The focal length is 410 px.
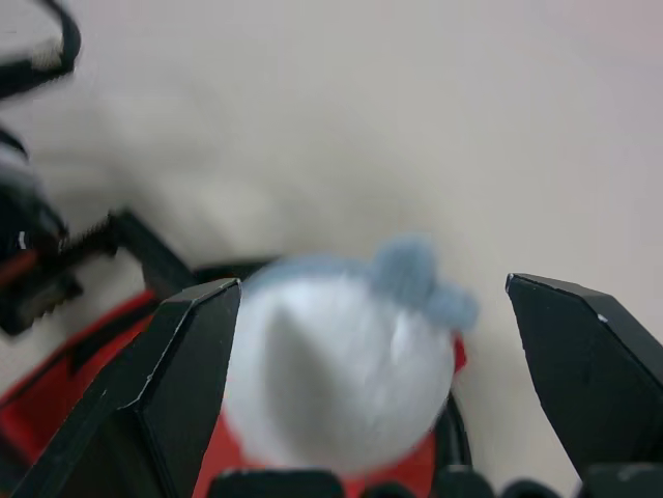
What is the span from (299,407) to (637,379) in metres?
0.085

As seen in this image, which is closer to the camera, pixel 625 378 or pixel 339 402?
pixel 625 378

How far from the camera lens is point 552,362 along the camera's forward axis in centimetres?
8.3

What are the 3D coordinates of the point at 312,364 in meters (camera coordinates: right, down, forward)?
(-0.004, 0.034, 0.121)

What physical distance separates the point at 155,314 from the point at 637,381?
0.262 ft

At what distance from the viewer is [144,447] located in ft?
0.195

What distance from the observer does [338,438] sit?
0.120 m

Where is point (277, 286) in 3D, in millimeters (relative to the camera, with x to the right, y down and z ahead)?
(-15, 12, 129)

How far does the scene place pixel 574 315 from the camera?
0.076 meters

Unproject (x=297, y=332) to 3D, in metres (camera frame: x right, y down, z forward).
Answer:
(-0.009, 0.025, 0.123)

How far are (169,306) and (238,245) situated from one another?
0.485 ft

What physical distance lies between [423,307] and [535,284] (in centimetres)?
4.6

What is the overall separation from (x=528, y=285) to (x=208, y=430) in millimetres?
76

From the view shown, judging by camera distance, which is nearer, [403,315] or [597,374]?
[597,374]

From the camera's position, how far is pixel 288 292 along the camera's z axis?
0.127 m

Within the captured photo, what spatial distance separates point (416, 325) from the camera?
5.08 inches

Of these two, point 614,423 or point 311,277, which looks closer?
point 614,423

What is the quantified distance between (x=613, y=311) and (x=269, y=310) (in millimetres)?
87

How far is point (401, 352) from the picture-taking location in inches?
4.90

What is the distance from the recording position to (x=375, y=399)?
12.1 centimetres

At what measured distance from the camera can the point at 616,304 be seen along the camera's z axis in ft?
0.244
